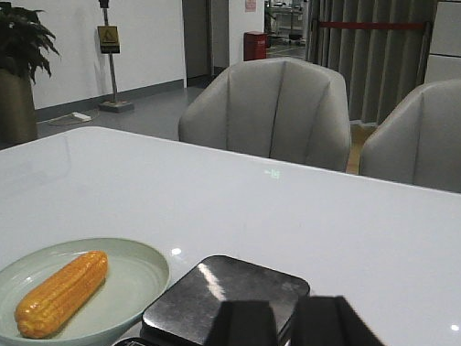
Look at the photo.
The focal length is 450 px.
[request] How wide is the corn at pixel x=49, y=304, for grasping purposes (cm)? Number only.
[reply] 4.4
[request] Tell me how far into the scene the plate at pixel x=139, y=272 sits, measured from the camera. In cm, please. Number only.
[reply] 56.1
[request] How long is the corn at pixel x=49, y=304, as best you can tell (cm)? Number only.
[reply] 12.5
[request] distance from camera to the corn at pixel x=49, y=304 (cm)? Number only.
[reply] 44.6
